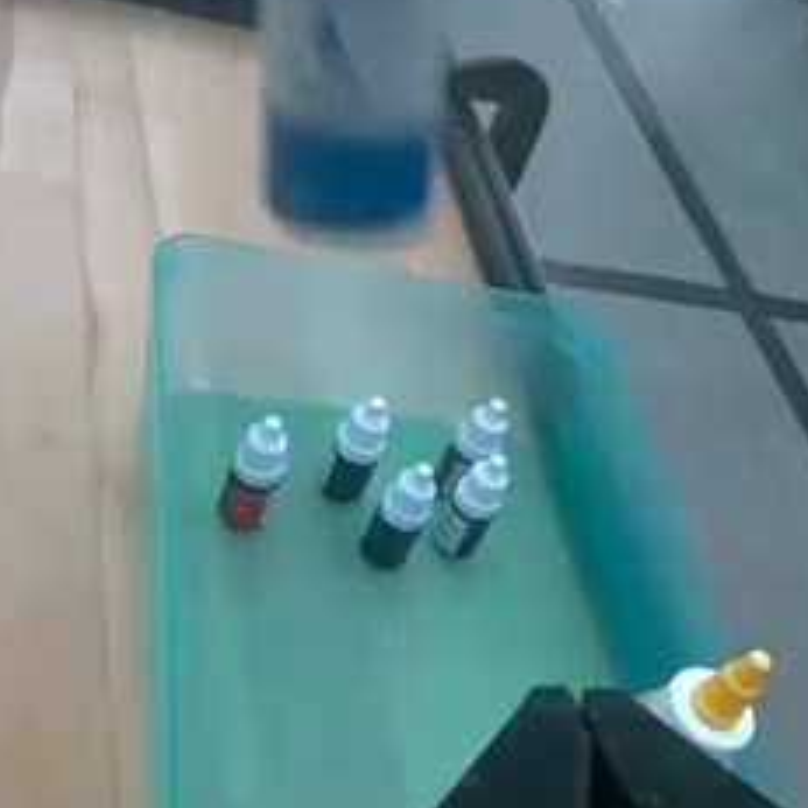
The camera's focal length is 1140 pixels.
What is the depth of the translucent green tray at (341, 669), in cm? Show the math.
Real size ≈ 19.4 cm
Edges: (151, 601), (699, 586)
Size in the image = √((699 − 151)² + (601 − 586)²) = 548 px
Distance = focal length × real size / size in the image = 1140 × 19.4 / 548 = 40.4 cm
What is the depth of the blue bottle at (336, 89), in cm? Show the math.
Real size ≈ 3.5 cm
Edges: (264, 89), (442, 89)
Size in the image = 442 − 264 = 178 px
Distance = focal length × real size / size in the image = 1140 × 3.5 / 178 = 22.4 cm
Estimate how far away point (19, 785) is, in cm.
33.2
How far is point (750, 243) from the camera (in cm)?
261.6
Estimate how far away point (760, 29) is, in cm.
348.0
